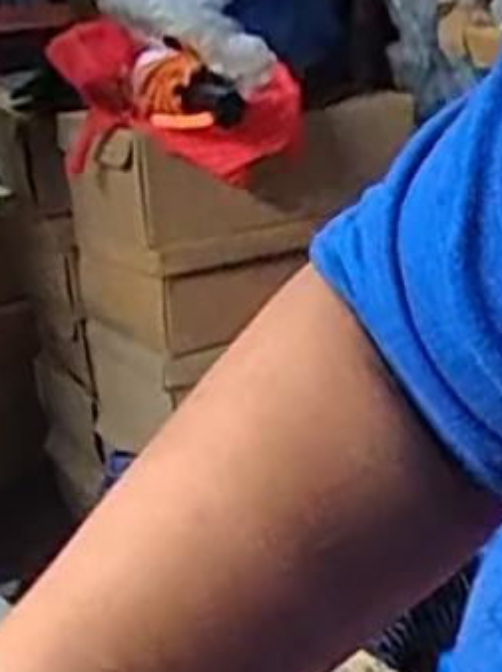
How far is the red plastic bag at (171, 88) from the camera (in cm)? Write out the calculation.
Endpoints: (54, 69), (297, 82)
Physical size ≈ 22.4 cm
Size in pixels = √((297 − 54)² + (82 − 69)²) = 243 px
Focal length ≈ 1200 px
Distance = focal length × physical size ÷ size in pixels = 1200 × 22.4 ÷ 243 = 110.6 cm
